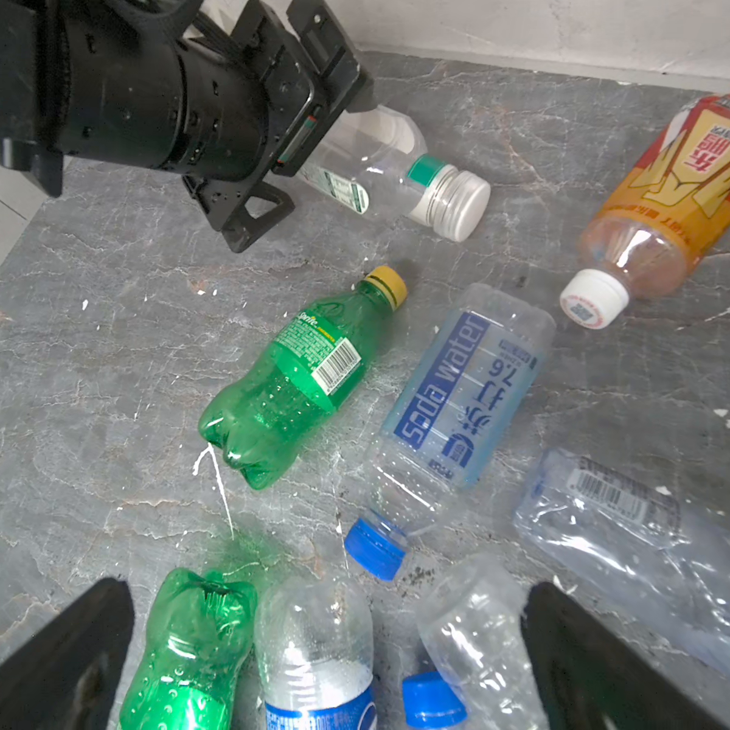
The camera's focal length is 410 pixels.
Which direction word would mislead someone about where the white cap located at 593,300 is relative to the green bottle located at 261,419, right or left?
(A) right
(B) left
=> (B)
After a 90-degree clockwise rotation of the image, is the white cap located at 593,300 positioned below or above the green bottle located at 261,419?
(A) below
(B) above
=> (A)
